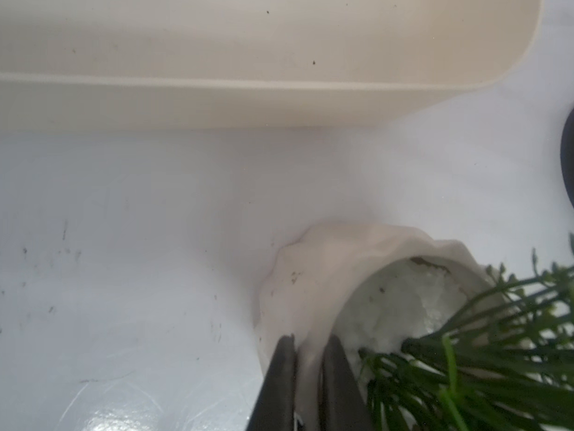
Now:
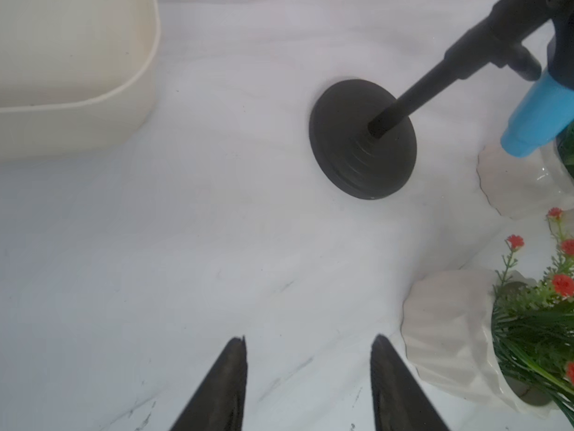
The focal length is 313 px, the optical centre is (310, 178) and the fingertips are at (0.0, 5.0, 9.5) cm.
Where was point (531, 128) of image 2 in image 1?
out of view
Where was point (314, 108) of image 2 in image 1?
[572, 115]
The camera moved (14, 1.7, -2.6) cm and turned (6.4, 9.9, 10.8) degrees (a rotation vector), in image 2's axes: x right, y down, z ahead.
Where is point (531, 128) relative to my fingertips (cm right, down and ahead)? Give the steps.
Same point in image 1: out of view, so can't triangulate
Depth ≈ 20.6 cm
Right of the camera ≈ 14.6 cm
Down from the camera ≈ -3.1 cm
Offset = (right, down, depth) - fingertips = (14.6, -3.1, 20.6) - (0.0, 5.0, 9.5) = (14.6, -8.1, 11.1) cm
Between the fingers? no
